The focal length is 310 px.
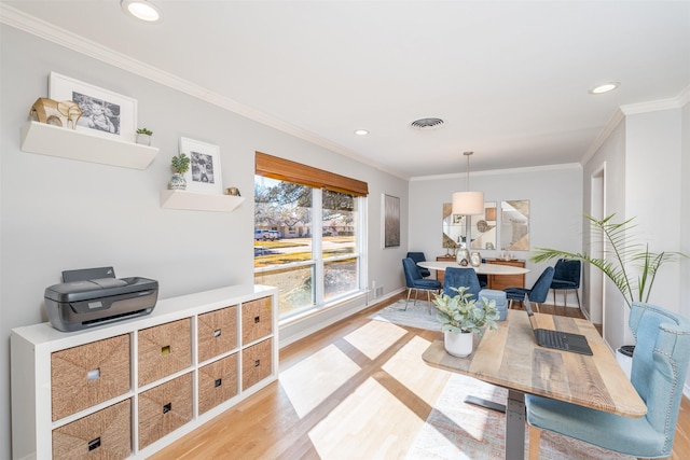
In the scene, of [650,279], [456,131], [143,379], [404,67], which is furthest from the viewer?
[456,131]

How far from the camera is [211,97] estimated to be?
2.60 meters

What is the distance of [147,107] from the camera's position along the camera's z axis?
220 cm

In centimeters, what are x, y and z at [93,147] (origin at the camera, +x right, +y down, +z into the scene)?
(-145, -48, 182)

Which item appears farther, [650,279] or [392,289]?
[392,289]

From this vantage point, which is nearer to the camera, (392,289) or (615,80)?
(615,80)

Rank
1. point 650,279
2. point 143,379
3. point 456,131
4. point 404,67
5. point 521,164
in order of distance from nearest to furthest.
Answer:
point 143,379 < point 404,67 < point 650,279 < point 456,131 < point 521,164

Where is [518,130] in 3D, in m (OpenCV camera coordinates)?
(1.92, -1.10, 3.50)

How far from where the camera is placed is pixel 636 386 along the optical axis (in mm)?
1537

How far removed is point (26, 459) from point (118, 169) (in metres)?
1.58

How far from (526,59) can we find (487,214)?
13.8 ft

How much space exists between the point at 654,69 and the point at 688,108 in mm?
702

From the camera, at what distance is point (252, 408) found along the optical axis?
2279 millimetres

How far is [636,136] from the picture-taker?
9.09ft

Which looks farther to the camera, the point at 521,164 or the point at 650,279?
the point at 521,164

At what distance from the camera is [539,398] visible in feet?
5.29

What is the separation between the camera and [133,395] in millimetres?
1741

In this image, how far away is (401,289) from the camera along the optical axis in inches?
249

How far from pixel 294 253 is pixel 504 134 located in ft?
9.23

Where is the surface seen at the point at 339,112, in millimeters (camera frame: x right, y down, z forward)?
(-57, -1121, 3004)

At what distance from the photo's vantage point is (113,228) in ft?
6.63

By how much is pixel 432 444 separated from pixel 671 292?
96.3 inches

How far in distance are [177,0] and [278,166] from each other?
5.94 ft
